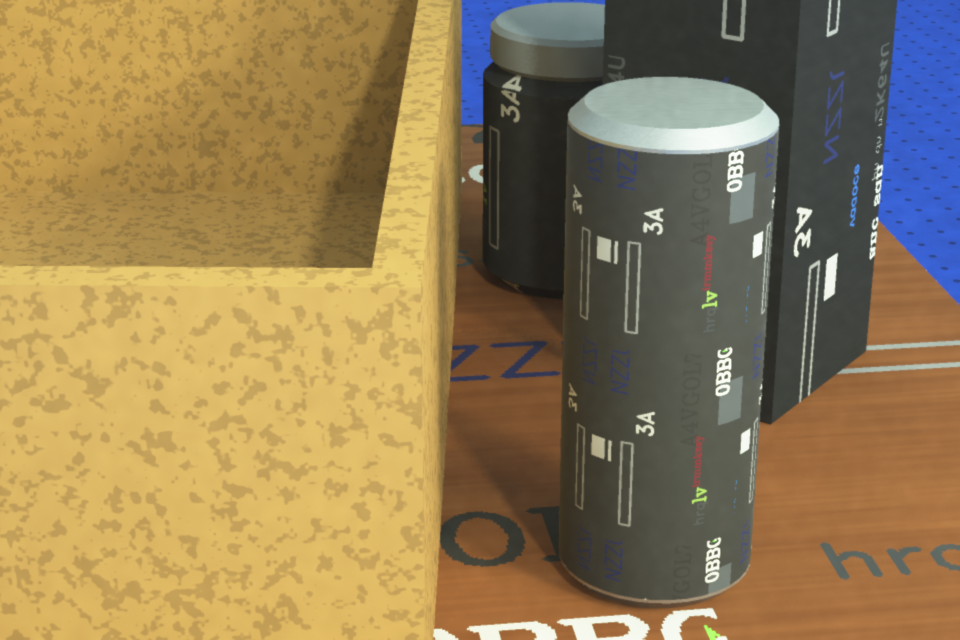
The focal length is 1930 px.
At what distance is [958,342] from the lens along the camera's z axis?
678 mm

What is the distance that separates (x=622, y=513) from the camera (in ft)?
1.650

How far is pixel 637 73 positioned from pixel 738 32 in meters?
0.039

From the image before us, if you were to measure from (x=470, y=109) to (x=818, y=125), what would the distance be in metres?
2.942

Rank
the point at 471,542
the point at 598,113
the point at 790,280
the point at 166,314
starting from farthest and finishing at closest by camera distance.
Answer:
the point at 790,280, the point at 471,542, the point at 598,113, the point at 166,314

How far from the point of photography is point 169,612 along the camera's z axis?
17.34 inches

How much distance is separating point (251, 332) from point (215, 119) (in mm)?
401

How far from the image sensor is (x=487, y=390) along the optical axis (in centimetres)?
64.1

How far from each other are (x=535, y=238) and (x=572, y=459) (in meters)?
0.201

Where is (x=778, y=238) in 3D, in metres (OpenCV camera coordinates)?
(0.092, -0.025, 0.593)

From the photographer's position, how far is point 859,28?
60.1 cm

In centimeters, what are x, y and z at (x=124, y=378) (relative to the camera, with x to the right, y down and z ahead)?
(-7.7, 1.3, 41.7)

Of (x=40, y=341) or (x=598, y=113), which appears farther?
(x=598, y=113)

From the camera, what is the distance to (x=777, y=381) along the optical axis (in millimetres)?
613

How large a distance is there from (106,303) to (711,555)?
0.604ft

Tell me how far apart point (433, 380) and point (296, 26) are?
12.98 inches

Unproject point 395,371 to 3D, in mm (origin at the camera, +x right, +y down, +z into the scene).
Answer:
(-18, 11, 416)

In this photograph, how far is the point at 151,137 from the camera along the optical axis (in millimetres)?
803

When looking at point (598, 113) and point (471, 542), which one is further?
point (471, 542)

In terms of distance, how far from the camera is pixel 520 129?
2.255 ft

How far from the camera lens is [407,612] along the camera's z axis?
44.0 cm

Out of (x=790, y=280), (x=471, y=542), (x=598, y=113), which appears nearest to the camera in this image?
(x=598, y=113)

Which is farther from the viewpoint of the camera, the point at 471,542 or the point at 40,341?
the point at 471,542
